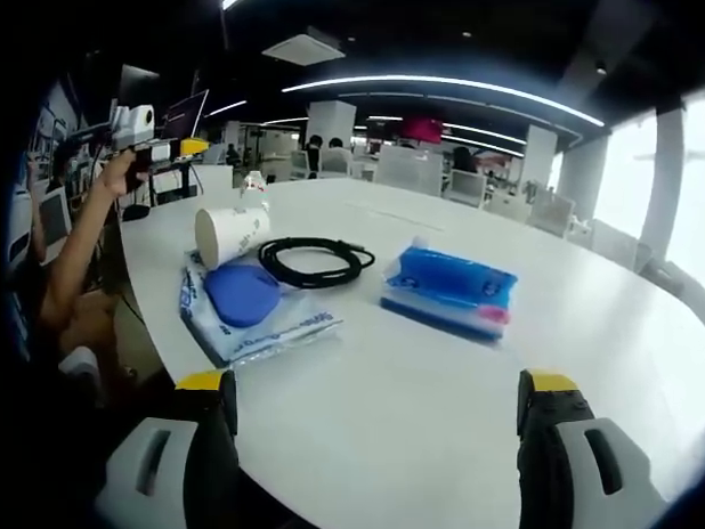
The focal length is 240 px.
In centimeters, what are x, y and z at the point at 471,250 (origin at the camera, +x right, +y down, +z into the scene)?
(24.4, -3.0, 45.4)

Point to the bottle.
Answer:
(253, 184)

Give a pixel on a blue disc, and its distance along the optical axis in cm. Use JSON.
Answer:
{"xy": [253, 308], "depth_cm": 21.1}

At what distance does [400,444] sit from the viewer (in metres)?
0.120

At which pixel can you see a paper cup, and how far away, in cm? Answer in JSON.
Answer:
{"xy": [229, 230], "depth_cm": 24.3}

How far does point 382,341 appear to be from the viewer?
8.23 inches

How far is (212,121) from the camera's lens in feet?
13.556

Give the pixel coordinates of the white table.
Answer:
[580, 331]

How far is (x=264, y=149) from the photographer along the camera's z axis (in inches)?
187.48

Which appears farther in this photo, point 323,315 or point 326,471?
point 323,315

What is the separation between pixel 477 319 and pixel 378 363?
0.108 m

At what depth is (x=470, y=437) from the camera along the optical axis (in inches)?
4.71

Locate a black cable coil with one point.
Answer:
(316, 262)

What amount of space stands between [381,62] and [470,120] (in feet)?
7.569

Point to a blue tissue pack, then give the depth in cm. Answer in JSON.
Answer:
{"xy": [451, 291], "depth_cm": 23.5}

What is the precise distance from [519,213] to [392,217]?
9.081 feet

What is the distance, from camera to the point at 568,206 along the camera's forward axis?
1626 millimetres

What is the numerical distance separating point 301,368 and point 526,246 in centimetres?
66.0

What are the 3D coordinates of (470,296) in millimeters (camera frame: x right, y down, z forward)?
(120, 33, 225)

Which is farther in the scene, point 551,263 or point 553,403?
point 551,263

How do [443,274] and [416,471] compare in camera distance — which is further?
[443,274]

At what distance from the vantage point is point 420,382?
168 millimetres

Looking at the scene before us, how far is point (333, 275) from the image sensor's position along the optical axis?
27.4cm
